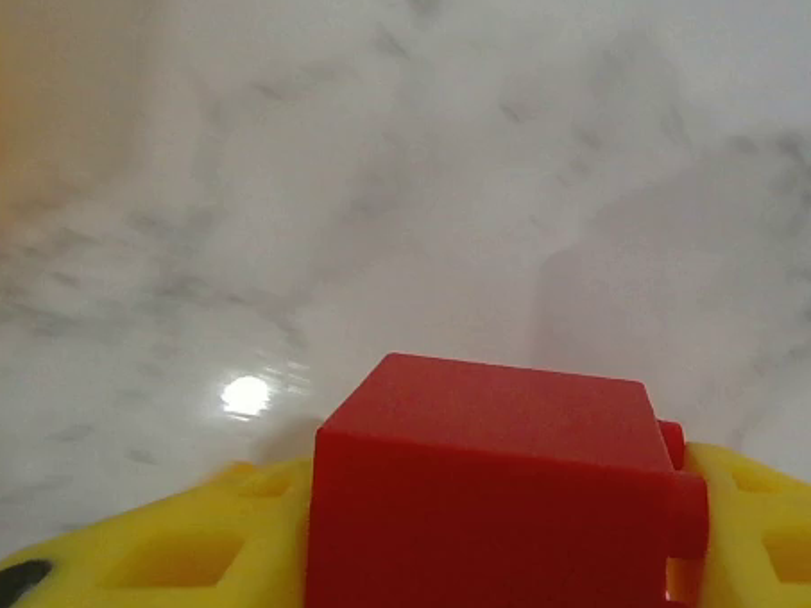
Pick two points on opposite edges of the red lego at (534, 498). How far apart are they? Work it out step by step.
True size: about 4.1 cm
Endpoints: (312, 498), (706, 498)
Size in pixels = 706 - 312 = 394 px
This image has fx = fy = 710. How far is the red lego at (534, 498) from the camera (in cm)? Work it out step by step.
Depth = focal length * true size / size in pixels = 710 * 4.1 / 394 = 7.4 cm
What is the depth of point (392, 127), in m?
0.14
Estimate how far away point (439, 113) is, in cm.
13.4
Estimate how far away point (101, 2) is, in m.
0.15
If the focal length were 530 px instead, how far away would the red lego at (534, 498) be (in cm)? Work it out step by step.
Depth = focal length * true size / size in pixels = 530 * 4.1 / 394 = 5.5 cm
